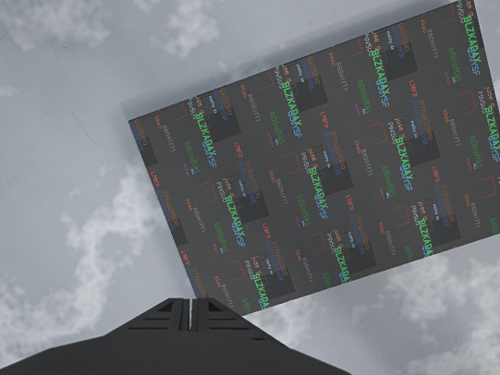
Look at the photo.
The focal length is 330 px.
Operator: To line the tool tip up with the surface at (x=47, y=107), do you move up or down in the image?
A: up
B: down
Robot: A
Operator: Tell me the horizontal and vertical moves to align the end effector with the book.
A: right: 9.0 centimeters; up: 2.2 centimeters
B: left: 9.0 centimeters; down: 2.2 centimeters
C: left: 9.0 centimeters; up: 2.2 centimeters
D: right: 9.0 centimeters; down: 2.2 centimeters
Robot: A
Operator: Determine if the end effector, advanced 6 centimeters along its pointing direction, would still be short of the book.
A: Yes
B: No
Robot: A
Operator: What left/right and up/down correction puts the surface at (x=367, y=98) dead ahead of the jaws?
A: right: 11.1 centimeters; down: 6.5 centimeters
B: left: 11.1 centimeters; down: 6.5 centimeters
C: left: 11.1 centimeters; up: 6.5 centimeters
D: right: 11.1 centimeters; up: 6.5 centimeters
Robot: D
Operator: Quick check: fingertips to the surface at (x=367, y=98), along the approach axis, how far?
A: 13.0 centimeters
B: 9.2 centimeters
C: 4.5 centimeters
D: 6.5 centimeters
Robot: A
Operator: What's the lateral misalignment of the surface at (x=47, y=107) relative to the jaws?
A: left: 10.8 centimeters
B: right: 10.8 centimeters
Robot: A
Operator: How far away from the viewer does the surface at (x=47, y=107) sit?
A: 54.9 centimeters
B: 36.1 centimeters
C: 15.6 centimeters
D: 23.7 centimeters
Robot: D
